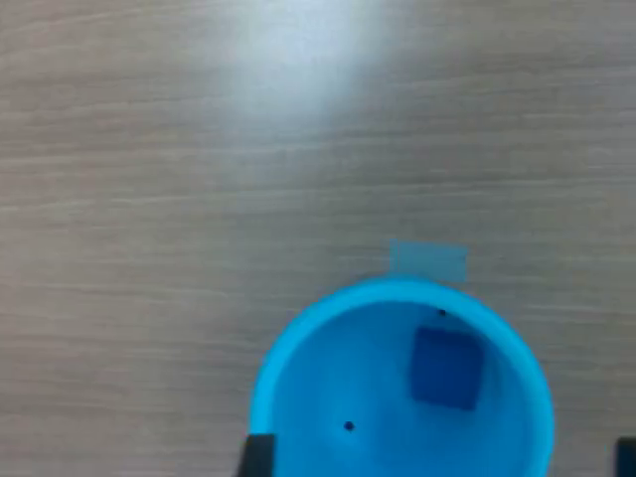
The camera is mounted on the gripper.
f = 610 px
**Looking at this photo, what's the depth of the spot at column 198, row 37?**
The camera sees the spot at column 198, row 37 at a depth of 27.1 centimeters.

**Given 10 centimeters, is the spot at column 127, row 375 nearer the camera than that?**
no

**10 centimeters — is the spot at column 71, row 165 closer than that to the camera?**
no

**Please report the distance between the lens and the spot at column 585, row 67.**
In camera coordinates, the spot at column 585, row 67 has a depth of 25.5 centimeters.

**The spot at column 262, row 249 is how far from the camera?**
The distance between the lens and the spot at column 262, row 249 is 27.8 centimeters.

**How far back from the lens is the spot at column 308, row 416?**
The picture puts the spot at column 308, row 416 at a depth of 26.1 centimeters.

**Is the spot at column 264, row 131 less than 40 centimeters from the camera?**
yes

